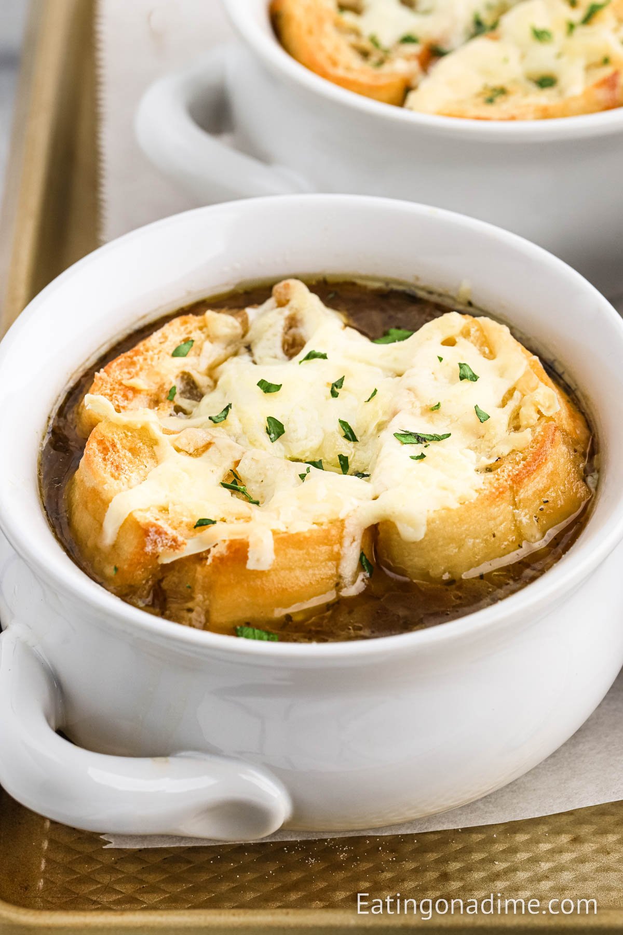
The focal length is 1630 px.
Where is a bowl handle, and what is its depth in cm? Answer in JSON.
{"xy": [198, 144], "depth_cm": 40.3}
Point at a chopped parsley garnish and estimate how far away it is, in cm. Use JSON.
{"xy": [418, 438], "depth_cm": 30.0}
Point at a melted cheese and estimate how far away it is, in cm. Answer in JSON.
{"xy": [324, 430], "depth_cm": 30.9}
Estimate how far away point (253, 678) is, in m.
0.267
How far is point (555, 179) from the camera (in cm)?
37.8
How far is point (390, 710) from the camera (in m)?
0.273
